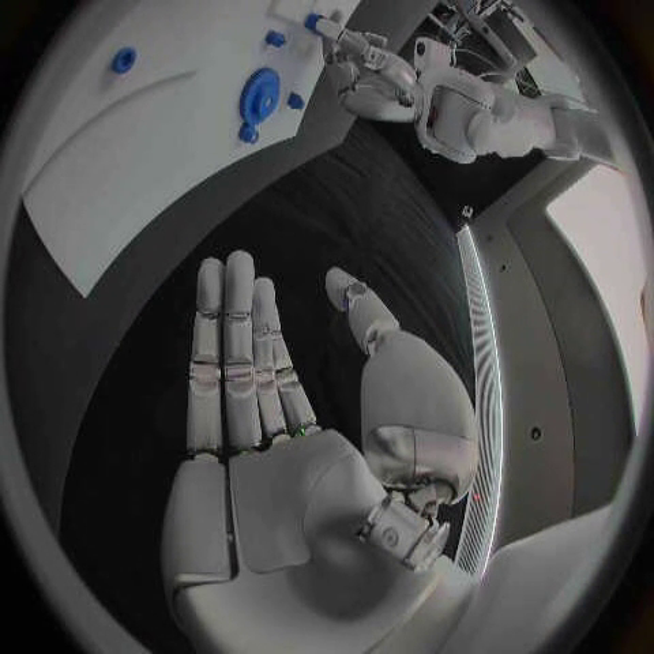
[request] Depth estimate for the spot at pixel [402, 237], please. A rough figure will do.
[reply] ~127 cm
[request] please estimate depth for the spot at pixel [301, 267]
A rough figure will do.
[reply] ~71 cm
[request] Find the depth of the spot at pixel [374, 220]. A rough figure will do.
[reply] ~112 cm
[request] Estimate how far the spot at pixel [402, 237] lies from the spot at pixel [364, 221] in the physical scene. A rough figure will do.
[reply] ~42 cm
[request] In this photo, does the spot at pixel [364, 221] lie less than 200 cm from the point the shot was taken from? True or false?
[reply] true
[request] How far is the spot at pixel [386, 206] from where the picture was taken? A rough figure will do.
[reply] ~128 cm
